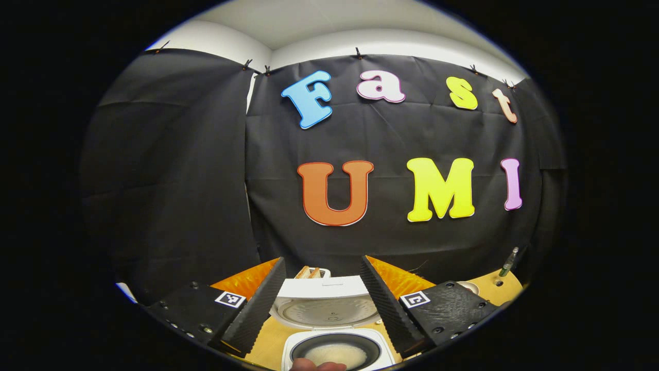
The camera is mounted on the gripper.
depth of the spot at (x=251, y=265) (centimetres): 62.4
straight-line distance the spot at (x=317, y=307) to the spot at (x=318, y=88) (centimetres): 86.3
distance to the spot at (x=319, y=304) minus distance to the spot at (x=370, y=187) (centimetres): -42.4
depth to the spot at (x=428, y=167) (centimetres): 56.1
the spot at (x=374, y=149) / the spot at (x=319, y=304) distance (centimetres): 59.3
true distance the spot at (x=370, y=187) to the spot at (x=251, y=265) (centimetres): 66.6
